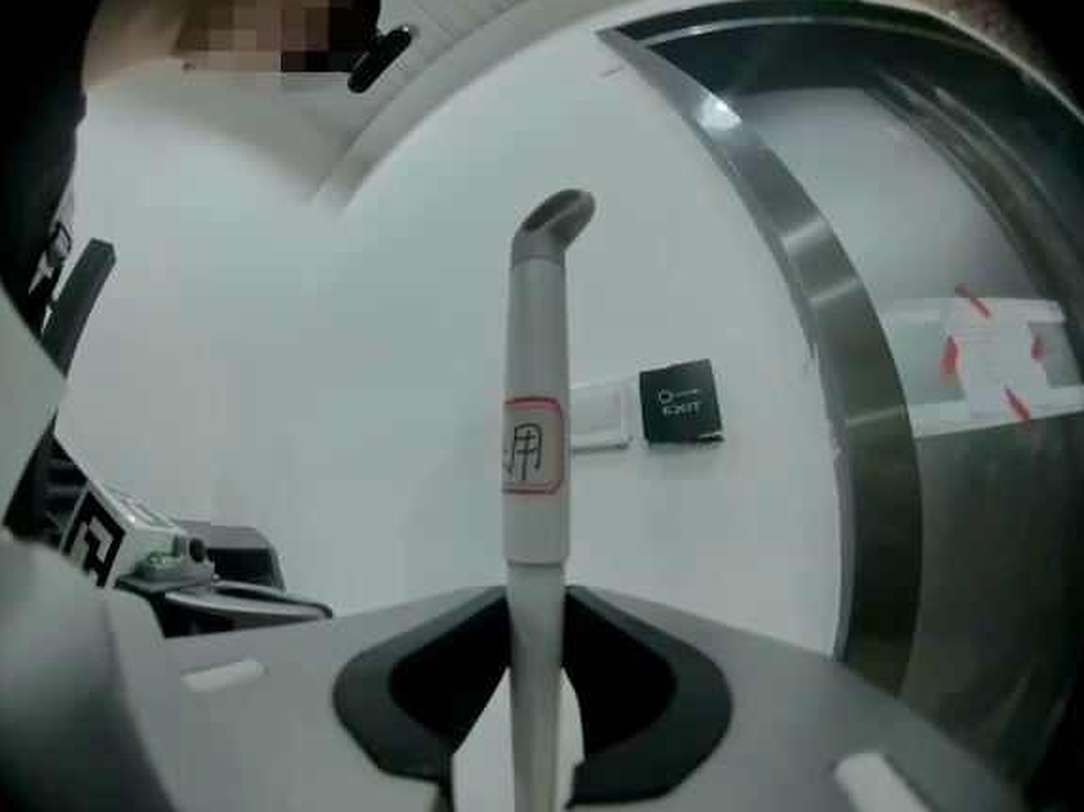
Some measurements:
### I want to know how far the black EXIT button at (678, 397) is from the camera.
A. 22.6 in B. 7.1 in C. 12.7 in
C

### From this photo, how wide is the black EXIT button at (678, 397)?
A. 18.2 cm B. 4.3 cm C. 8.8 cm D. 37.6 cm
C

